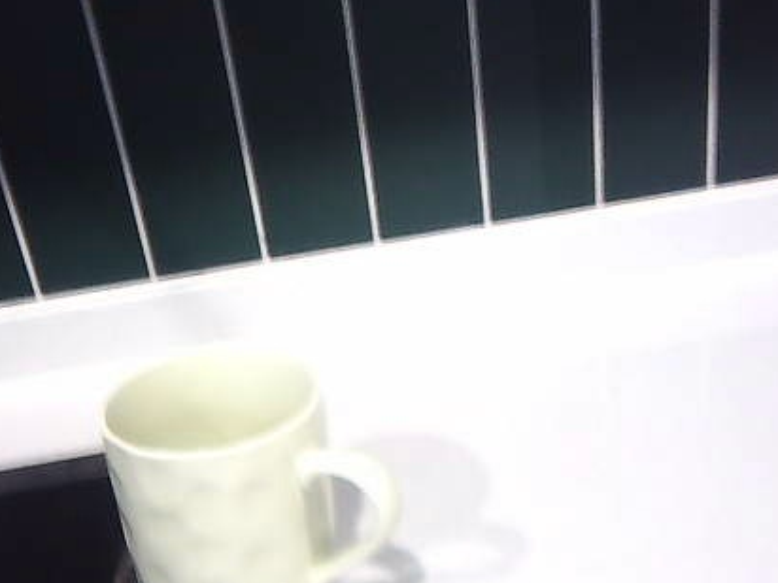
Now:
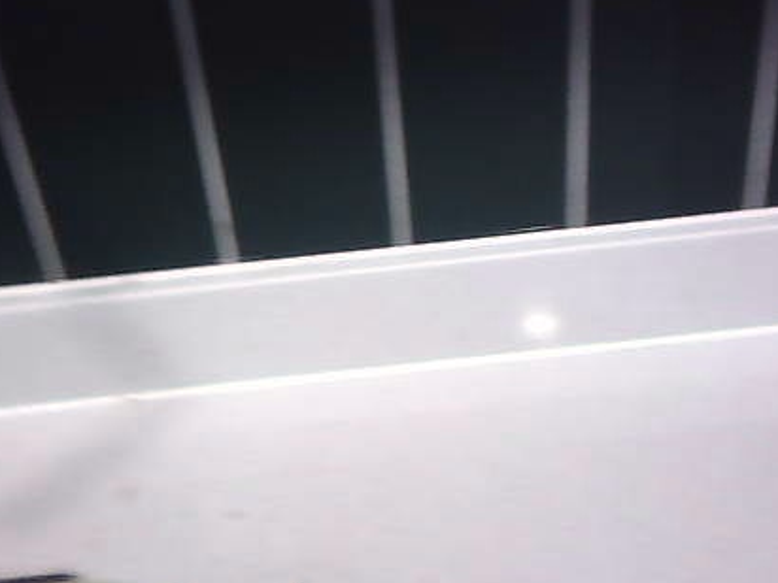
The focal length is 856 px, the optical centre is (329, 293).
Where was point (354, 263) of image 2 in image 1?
[346, 254]
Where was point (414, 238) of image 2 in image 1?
[382, 236]
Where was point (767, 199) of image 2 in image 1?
[604, 199]
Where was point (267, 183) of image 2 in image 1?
[288, 207]
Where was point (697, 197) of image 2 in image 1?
[562, 199]
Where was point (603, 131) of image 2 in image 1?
[496, 161]
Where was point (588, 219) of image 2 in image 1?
[492, 218]
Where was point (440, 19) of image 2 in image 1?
[389, 99]
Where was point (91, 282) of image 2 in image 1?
[180, 277]
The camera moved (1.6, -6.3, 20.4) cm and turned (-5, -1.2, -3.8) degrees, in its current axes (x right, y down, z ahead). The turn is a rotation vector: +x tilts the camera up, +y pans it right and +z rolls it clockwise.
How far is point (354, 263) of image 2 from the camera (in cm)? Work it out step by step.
In image 1: (346, 254)
Lens distortion: small
With the camera's turn undone = (346, 254) rotated by (5, 1.2, 3.8) degrees = (369, 180)
Disparity in y = 180 - 263 = -83 px
Pixels from centre = 180 - 293 = -113 px
Depth = (focal length * move down - pixels from centre * move ahead) / disparity = (856 * (-6.3) - (-113) * 20.4) / (-83) = (-5392.8 - (-2305.2)) / (-83) = -3087.6 / (-83) = 37.2 cm
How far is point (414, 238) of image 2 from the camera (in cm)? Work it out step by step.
In image 1: (382, 236)
Lens distortion: small
With the camera's turn undone = (382, 236) rotated by (5, 1.2, 3.8) degrees = (407, 165)
Disparity in y = 165 - 238 = -73 px
Pixels from centre = 165 - 293 = -128 px
Depth = (focal length * move down - pixels from centre * move ahead) / disparity = (856 * (-6.3) - (-128) * 20.4) / (-73) = (-5392.8 - (-2611.2)) / (-73) = -2781.6 / (-73) = 38.1 cm
